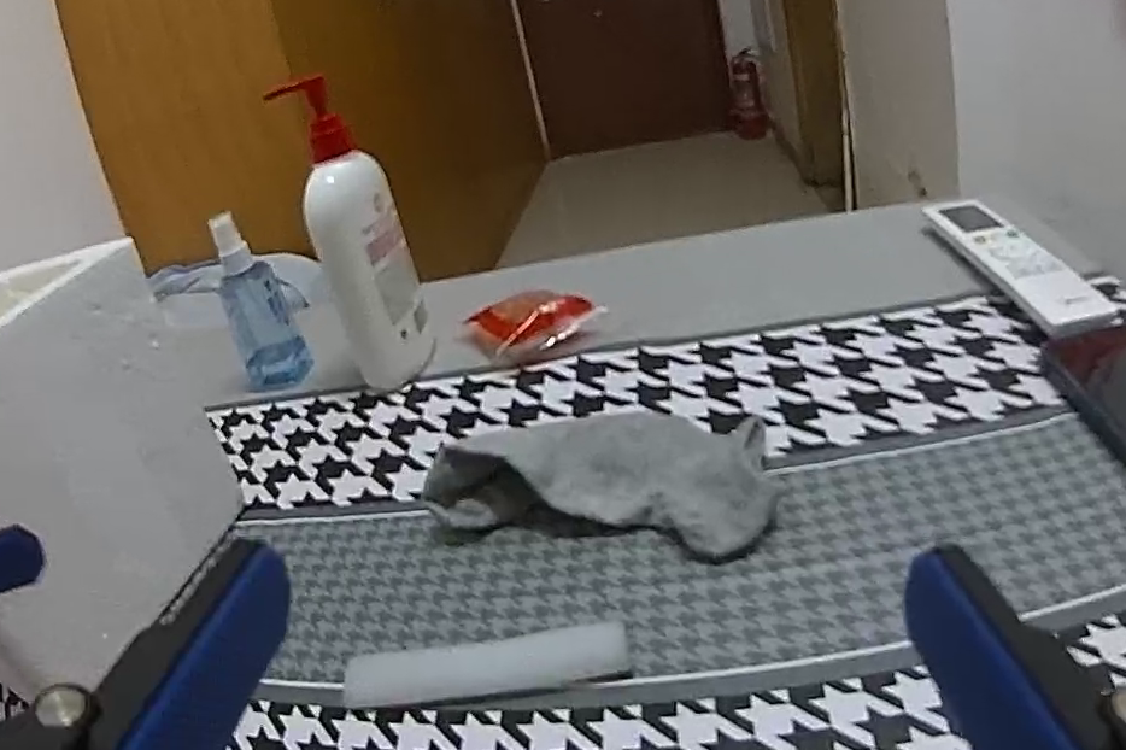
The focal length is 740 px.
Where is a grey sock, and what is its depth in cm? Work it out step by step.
Position in the image: (607, 481)
Endpoints: (429, 466), (776, 493)
Apparent span = √((776 - 429)² + (493 - 466)²) = 348 px
True span ≈ 14.7 cm
Distance from the camera = focal length · true span / apparent span = 740 · 14.7 / 348 = 31.3 cm
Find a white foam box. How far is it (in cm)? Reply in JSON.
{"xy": [28, 405], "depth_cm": 24.1}
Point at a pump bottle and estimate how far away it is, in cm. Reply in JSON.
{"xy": [364, 264], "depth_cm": 42.0}
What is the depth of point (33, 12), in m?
1.203
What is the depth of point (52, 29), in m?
1.270
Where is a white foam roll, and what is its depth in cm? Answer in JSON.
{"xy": [490, 660], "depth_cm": 24.3}
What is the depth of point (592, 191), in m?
3.352
